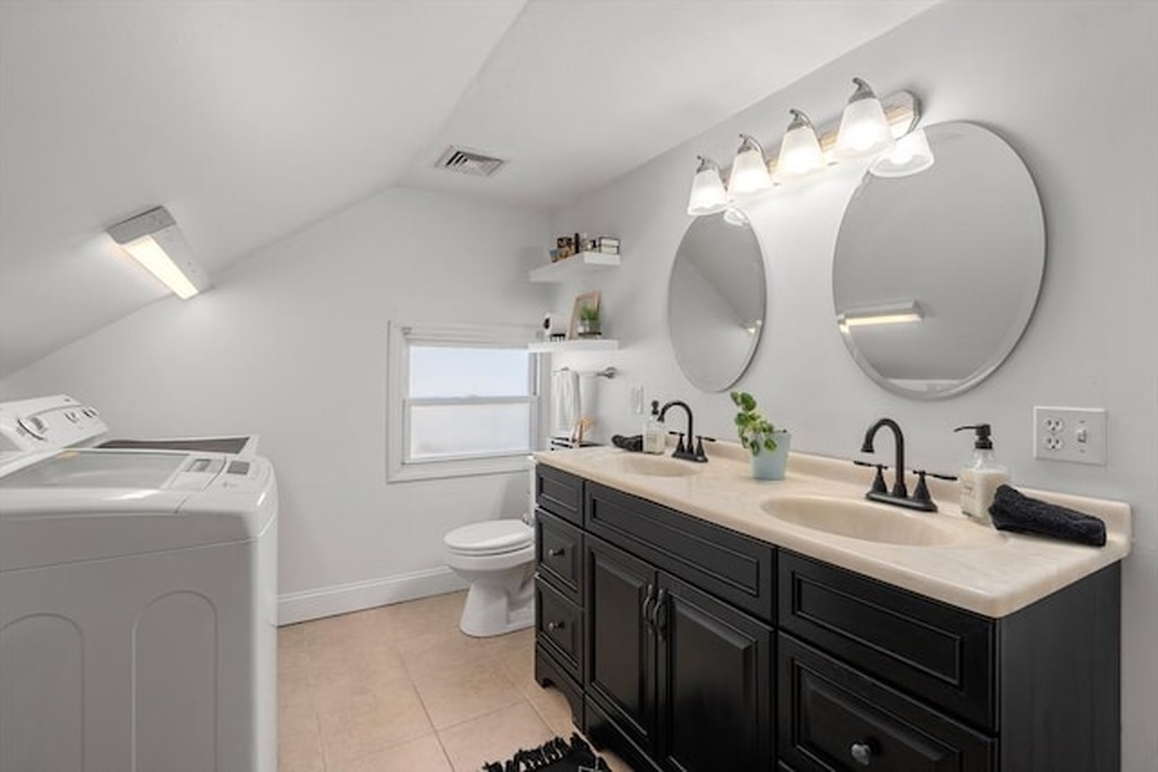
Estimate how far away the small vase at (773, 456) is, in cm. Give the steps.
Edges: (776, 430), (776, 481)
Real span ≈ 16.6 cm
Span in the image = 481 - 430 = 51 px
Focal length ≈ 540 px
Depth = focal length × real span / span in the image = 540 × 16.6 / 51 = 175.8 cm
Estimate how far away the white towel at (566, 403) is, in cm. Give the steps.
Edges: (566, 367), (567, 437)
Real span ≈ 41.2 cm
Span in the image = √((567 - 566)² + (437 - 367)²) = 70 px
Depth = focal length × real span / span in the image = 540 × 41.2 / 70 = 317.8 cm
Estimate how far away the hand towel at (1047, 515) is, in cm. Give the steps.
Edges: (991, 503), (1106, 544)
Real span ≈ 25.3 cm
Span in the image = √((1106 - 991)² + (544 - 503)²) = 122 px
Depth = focal length × real span / span in the image = 540 × 25.3 / 122 = 112.0 cm
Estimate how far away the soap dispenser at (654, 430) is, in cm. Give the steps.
Edges: (657, 399), (653, 453)
Real span ≈ 23.4 cm
Span in the image = √((657 - 653)² + (453 - 399)²) = 54 px
Depth = focal length × real span / span in the image = 540 × 23.4 / 54 = 234.0 cm
